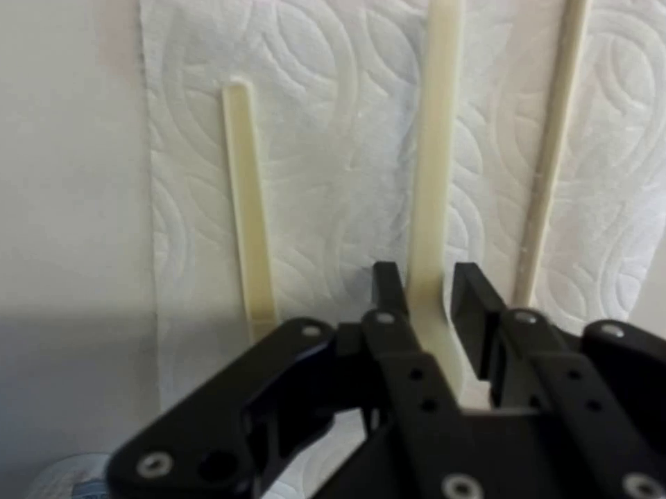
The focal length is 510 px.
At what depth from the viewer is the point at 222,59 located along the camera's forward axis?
0.486 feet

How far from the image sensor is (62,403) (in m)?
0.190

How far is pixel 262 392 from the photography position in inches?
3.84

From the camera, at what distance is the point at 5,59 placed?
0.472 feet

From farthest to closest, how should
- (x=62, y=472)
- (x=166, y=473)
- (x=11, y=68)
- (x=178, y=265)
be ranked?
(x=62, y=472), (x=178, y=265), (x=11, y=68), (x=166, y=473)

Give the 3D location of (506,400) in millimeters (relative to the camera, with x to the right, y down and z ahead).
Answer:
(41, 36, 122)

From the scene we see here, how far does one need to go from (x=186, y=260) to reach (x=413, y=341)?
89 mm

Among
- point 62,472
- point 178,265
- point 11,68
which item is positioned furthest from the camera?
point 62,472

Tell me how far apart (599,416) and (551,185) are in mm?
103

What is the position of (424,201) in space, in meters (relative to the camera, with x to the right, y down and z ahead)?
(0.030, -0.016, 0.165)

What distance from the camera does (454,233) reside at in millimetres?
175

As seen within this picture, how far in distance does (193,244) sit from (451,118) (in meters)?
0.093

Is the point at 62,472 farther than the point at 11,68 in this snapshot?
Yes

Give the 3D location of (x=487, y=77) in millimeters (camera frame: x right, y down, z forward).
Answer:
(47, -53, 157)

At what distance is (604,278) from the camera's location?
0.187 m

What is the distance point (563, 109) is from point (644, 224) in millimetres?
54

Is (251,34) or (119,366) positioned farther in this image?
(119,366)

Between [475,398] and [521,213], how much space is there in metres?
0.078

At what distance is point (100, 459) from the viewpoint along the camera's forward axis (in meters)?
0.199

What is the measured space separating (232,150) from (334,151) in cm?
3.2

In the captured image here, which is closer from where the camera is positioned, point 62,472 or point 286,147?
point 286,147

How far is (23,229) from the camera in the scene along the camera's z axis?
0.535 feet

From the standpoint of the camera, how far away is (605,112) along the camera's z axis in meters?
0.164
